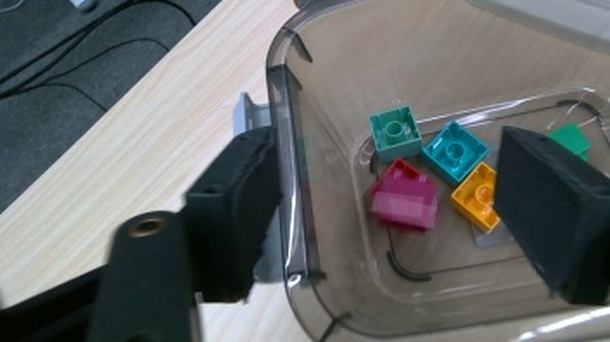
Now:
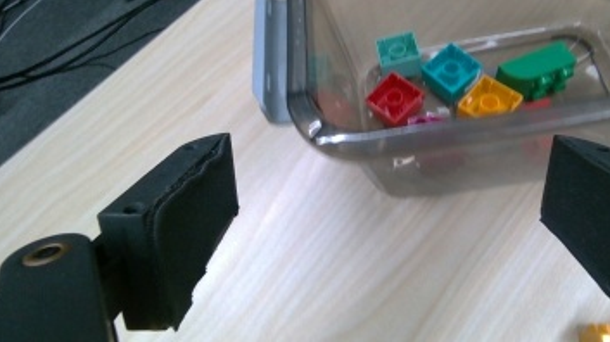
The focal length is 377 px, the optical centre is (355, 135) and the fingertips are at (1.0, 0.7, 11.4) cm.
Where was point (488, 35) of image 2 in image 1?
[488, 102]
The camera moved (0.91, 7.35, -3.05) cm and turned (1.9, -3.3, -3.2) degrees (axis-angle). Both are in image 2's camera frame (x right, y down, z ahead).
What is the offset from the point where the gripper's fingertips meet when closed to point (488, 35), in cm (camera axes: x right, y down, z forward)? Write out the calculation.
Match in image 1: (488, 102)
Lens distortion: small
Without the rotation = (488, 102) rotated by (-1.9, 3.3, 3.2) degrees = (514, 122)
Disparity in y = 122 - 35 = 87 px
Pixels from centre = 122 - 135 = -13 px
Depth = (focal length * move down - pixels from centre * move ahead) / disparity = (377 * 7.35 - (-13) * (-3.05)) / 87 = (2770.95 - 39.65) / 87 = 2731.3 / 87 = 31.4 cm
Right of the camera = (x - centre x) * depth / focal length = (488 - 355) * 31.4 / 377 = 11.1 cm
Down from the camera = (y - centre y) * depth / focal length = (35 - 135) * 31.4 / 377 = -8.3 cm
From the fingertips = (right, down, depth) - fingertips = (11.1, -8.3, 31.4) - (1.0, 0.7, 11.4) = (10.1, -9.0, 20.0) cm
Between the fingers? no
